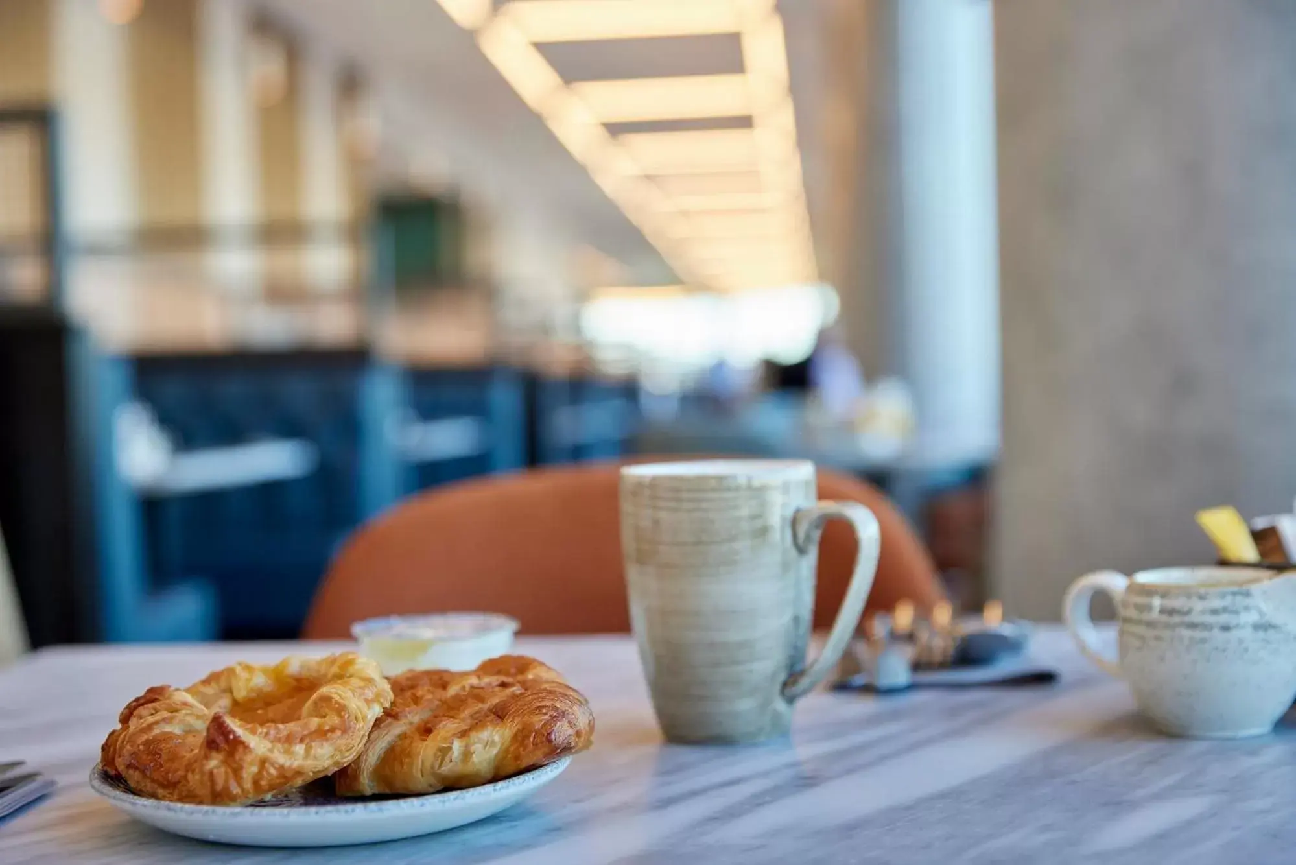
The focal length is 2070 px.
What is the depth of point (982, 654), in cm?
111.4
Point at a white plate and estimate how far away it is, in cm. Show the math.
Location: (327, 812)
Edge pixels: (97, 792), (568, 761)
Size in pixels = √((568 − 97)² + (792 − 761)²) = 472 px
Real size ≈ 17.9 cm
Depth = focal length × real size ÷ size in pixels = 2070 × 17.9 ÷ 472 = 78.5 cm
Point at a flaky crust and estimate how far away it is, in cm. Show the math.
Location: (247, 730)
Edge pixels: (102, 764), (390, 694)
Size in pixels = √((390 − 102)² + (764 − 694)²) = 296 px
Real size ≈ 11.5 cm
Depth = focal length × real size ÷ size in pixels = 2070 × 11.5 ÷ 296 = 80.4 cm
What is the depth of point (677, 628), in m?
0.939
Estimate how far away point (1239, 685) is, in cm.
93.0
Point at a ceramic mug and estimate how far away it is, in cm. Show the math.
Location: (732, 591)
Edge pixels: (732, 462), (732, 739)
Size in pixels = 739 − 462 = 277 px
Real size ≈ 12.5 cm
Depth = focal length × real size ÷ size in pixels = 2070 × 12.5 ÷ 277 = 93.4 cm
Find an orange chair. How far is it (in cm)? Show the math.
Location: (557, 556)
Edge pixels: (334, 561), (926, 551)
Size in pixels = √((926 − 334)² + (561 − 551)²) = 592 px
Real size ≈ 42.4 cm
Depth = focal length × real size ÷ size in pixels = 2070 × 42.4 ÷ 592 = 148.3 cm
